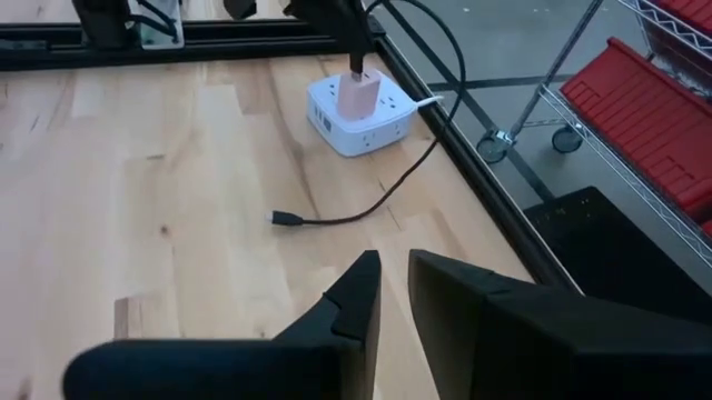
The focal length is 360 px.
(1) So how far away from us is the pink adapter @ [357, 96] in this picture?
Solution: 14.8 inches.
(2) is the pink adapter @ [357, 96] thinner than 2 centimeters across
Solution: No.
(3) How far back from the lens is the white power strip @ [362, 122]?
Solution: 15.5 inches.
